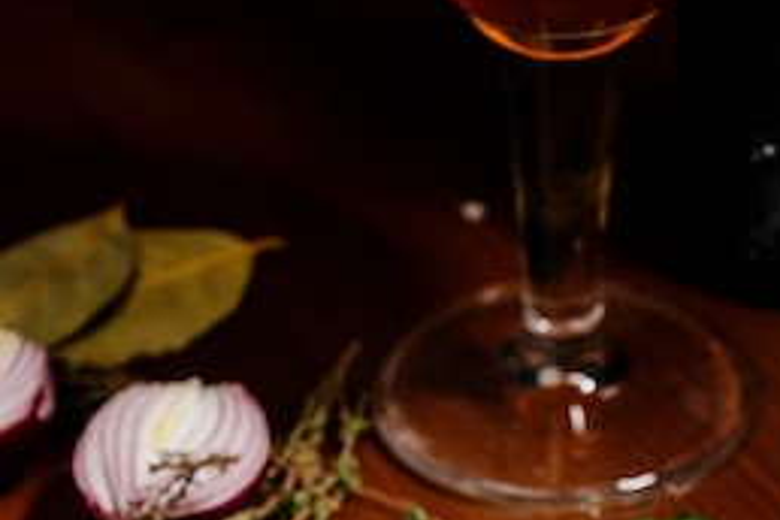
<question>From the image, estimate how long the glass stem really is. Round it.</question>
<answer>approx. 7 cm</answer>
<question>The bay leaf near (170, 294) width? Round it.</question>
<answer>approx. 3 cm</answer>
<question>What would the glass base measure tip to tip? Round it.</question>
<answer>approx. 9 cm</answer>
